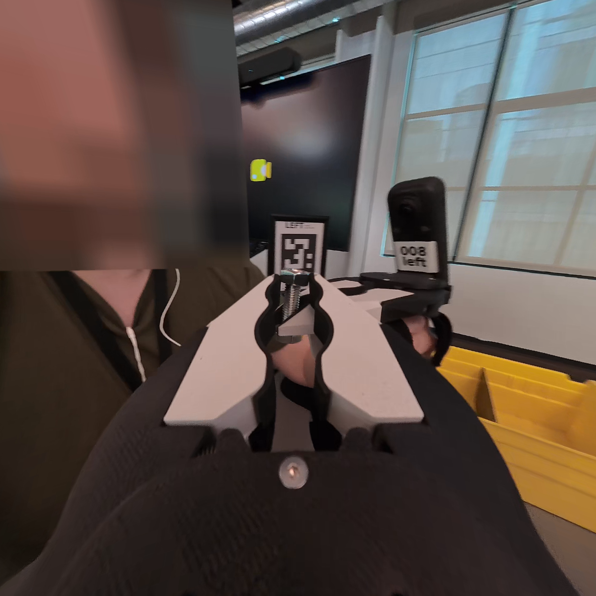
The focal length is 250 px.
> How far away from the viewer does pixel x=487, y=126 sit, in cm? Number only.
221.8
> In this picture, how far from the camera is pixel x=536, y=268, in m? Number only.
2.234
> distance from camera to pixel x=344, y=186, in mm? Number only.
1424
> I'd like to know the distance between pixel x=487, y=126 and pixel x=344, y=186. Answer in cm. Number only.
185.2
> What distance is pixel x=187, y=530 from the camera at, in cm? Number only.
4.3
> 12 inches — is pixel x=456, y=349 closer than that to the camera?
No.
